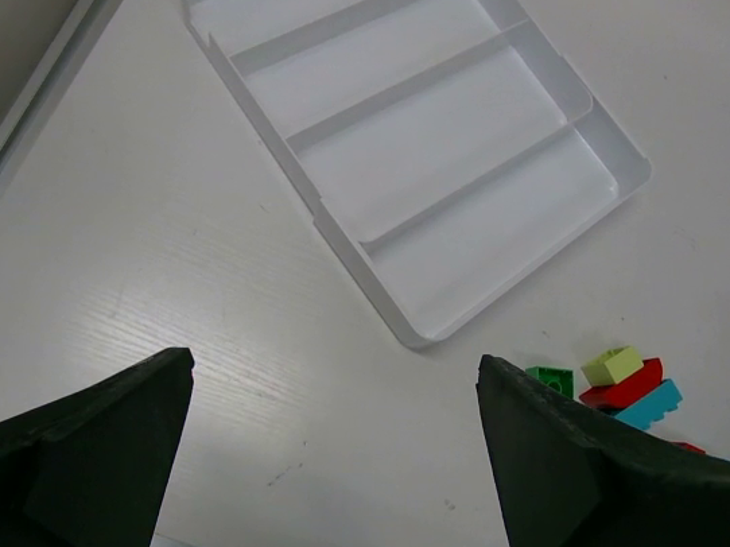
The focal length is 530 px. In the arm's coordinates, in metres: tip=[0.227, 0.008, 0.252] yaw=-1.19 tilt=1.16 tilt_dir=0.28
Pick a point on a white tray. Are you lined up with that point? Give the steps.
White tray: at (447, 151)
Where the gripper would land, going straight down: (271, 414)
Offset right in the image ≈ 0.139 m
Offset up in the image ≈ 0.226 m
Image right, in the arm's axes = (cos(yaw), sin(yaw)) = (cos(-1.19), sin(-1.19)) = (0.372, -0.928)
Image up, in the arm's axes = (-sin(yaw), cos(yaw)) = (0.928, 0.372)
Move = offset right × image right + offset up × image up = 0.139 × (0.372, -0.928) + 0.226 × (0.928, 0.372) = (0.261, -0.045) m
Target = tip + move = (0.227, 0.008) + (0.261, -0.045) = (0.488, -0.037) m
Length of the move = √(0.261² + (-0.045)²) = 0.265 m
Lined up (within 0.02 m)? 0.265 ≥ 0.02, so no
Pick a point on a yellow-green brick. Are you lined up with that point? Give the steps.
Yellow-green brick: at (617, 364)
Where the gripper would land, going straight down: (271, 414)
Offset right in the image ≈ 0.265 m
Offset up in the image ≈ 0.041 m
Image right, in the arm's axes = (cos(yaw), sin(yaw)) = (cos(-1.19), sin(-1.19)) = (0.372, -0.928)
Image up, in the arm's axes = (-sin(yaw), cos(yaw)) = (0.928, 0.372)
Move = offset right × image right + offset up × image up = 0.265 × (0.372, -0.928) + 0.041 × (0.928, 0.372) = (0.137, -0.231) m
Target = tip + move = (0.227, 0.008) + (0.137, -0.231) = (0.364, -0.223) m
Length of the move = √(0.137² + (-0.231)²) = 0.269 m
Lined up (within 0.02 m)? 0.269 ≥ 0.02, so no
